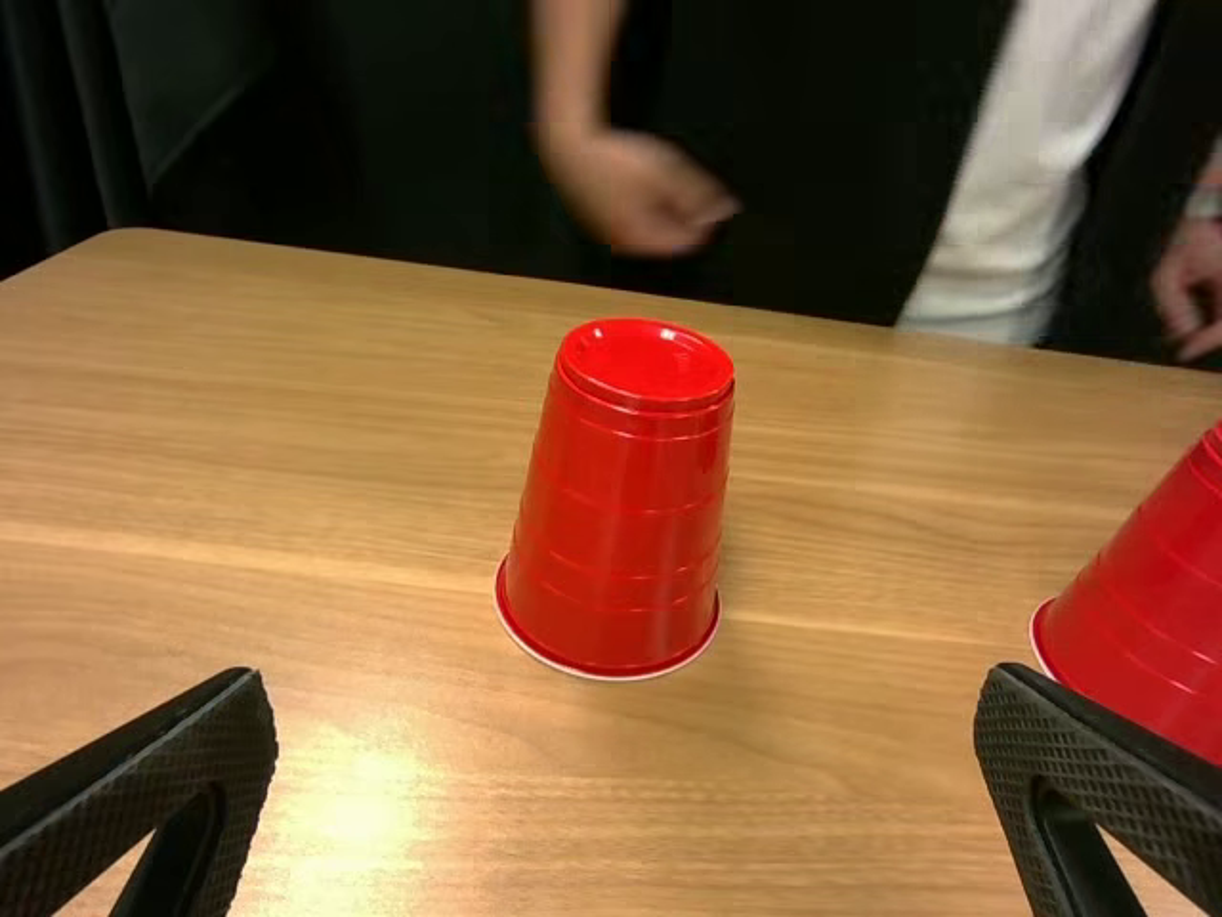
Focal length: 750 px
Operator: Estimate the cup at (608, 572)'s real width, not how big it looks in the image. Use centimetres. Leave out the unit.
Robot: 7.1
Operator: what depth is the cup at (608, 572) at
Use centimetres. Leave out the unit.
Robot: 25.9
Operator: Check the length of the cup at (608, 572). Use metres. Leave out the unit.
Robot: 0.132
